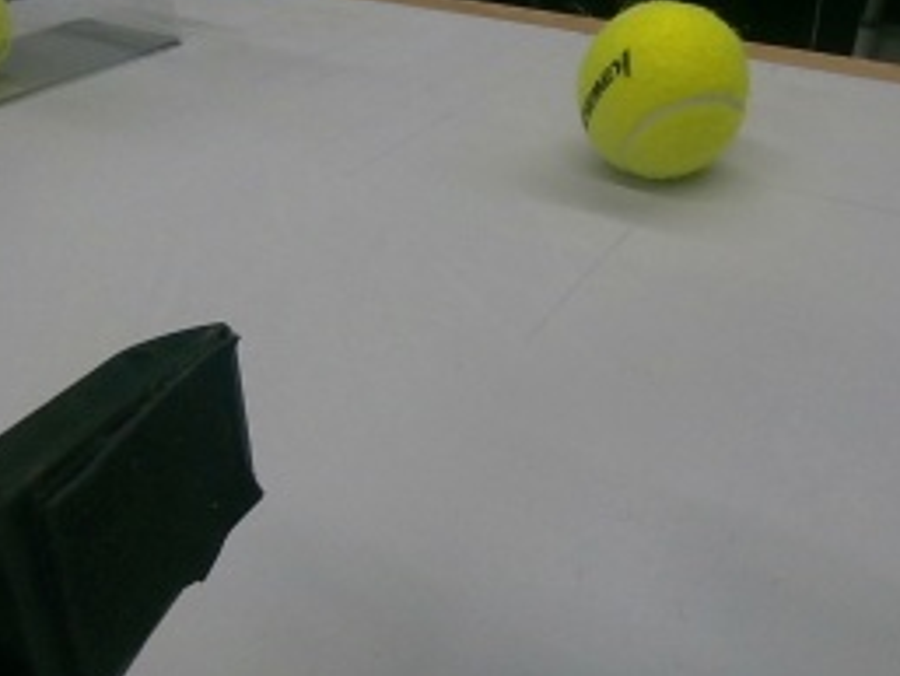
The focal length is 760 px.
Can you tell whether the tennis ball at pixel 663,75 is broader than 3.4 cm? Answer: yes
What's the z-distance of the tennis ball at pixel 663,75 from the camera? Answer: 26.1 cm
